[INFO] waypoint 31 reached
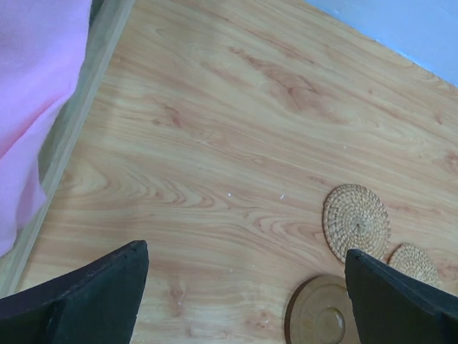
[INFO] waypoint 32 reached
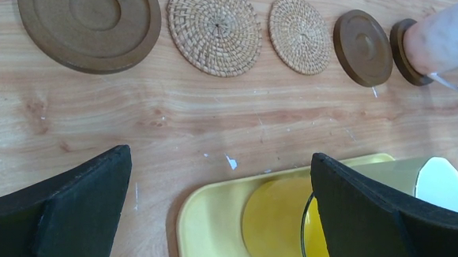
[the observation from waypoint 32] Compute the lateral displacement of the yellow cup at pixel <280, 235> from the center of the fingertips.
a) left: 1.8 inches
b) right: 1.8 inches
b
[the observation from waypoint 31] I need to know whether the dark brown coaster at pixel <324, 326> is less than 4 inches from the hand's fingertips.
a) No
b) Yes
a
